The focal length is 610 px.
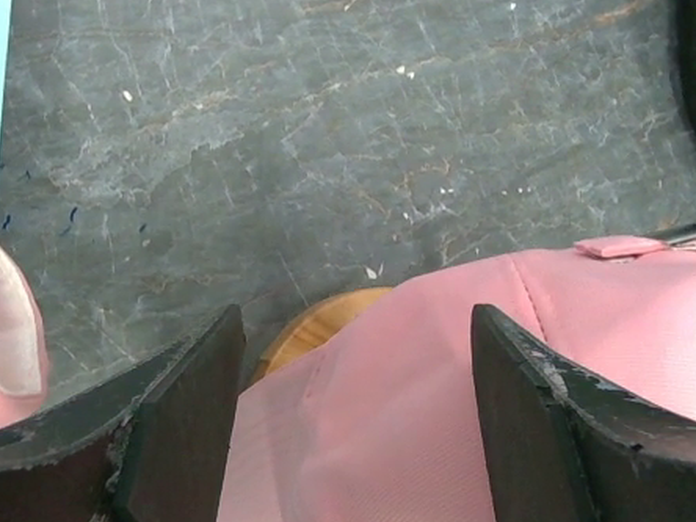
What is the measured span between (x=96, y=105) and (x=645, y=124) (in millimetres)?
386

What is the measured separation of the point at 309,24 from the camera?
35.1cm

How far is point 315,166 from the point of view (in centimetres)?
34.2

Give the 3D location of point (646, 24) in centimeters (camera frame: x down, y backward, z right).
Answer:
(-18.9, -47.3, 23.9)

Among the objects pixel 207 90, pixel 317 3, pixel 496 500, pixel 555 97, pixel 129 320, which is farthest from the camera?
pixel 555 97

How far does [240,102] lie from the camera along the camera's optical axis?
0.33 meters

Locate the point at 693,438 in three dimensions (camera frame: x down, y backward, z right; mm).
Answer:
(20, -69, 40)

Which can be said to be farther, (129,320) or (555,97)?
(555,97)

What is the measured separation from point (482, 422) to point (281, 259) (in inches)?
8.22

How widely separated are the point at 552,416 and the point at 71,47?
0.30 m

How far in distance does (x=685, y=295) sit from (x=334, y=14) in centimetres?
27.4

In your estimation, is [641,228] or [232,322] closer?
[232,322]

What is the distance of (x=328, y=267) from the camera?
33.9cm

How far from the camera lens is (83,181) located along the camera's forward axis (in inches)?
11.54

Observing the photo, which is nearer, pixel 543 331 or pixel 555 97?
pixel 543 331

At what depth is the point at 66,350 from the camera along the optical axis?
11.10 inches

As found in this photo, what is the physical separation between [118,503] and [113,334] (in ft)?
0.76

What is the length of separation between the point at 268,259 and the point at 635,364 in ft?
0.70

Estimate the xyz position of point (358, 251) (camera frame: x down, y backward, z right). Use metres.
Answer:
(-0.006, -0.347, 0.006)

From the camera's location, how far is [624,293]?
0.517 ft

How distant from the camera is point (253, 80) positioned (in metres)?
0.33

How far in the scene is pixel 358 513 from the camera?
149mm

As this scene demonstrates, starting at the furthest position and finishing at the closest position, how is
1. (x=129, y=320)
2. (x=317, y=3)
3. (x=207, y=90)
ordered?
(x=317, y=3) → (x=207, y=90) → (x=129, y=320)
